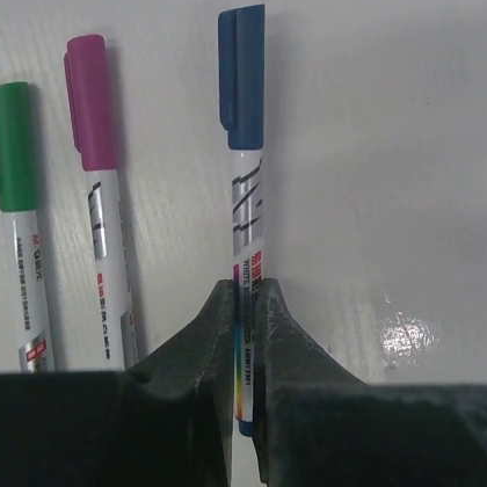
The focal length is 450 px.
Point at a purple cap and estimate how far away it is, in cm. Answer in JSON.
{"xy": [87, 74], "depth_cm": 14.0}
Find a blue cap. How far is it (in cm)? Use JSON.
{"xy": [239, 26], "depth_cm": 12.9}
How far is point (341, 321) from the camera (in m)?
0.16
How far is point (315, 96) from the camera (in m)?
0.15
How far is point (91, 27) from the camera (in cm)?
14.8
